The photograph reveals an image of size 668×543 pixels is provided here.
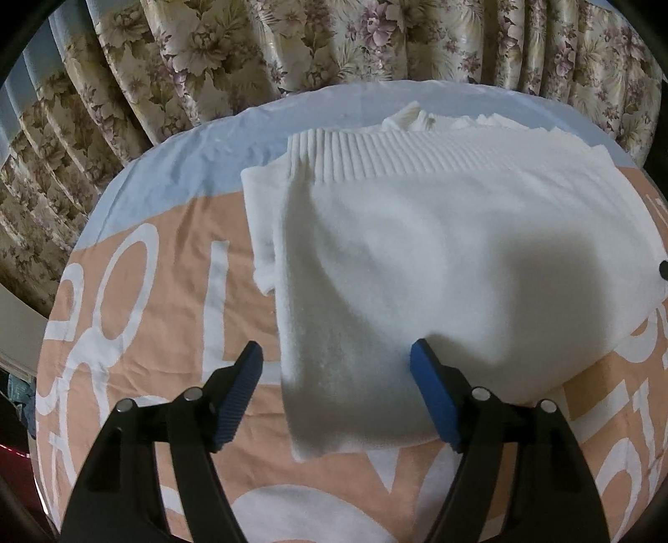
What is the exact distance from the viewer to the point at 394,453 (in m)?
0.098

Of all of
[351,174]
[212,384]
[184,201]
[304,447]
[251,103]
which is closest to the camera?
[212,384]

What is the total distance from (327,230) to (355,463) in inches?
5.07

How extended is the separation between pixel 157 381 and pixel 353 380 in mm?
133

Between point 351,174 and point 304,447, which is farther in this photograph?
point 351,174

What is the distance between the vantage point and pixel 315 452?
98 millimetres

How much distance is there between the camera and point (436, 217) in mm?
146

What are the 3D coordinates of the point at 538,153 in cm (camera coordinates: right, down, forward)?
(21.4, -12.7, 18.1)

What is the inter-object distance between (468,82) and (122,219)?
73.4cm

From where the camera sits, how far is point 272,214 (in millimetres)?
181

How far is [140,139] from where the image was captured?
1.530 feet

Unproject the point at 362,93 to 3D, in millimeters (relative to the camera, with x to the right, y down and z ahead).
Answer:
(42, -270, 312)

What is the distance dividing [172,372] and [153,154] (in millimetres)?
381

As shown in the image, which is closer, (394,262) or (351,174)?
(394,262)

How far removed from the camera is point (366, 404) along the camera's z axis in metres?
0.105

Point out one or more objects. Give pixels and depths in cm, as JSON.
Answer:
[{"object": "sweater", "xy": [439, 250], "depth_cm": 13.5}, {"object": "ribbed hem", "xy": [355, 154], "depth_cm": 19.8}, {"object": "bedcover", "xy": [158, 301], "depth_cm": 16.7}]

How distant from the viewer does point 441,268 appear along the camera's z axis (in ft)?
0.429

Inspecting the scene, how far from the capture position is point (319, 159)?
0.194m
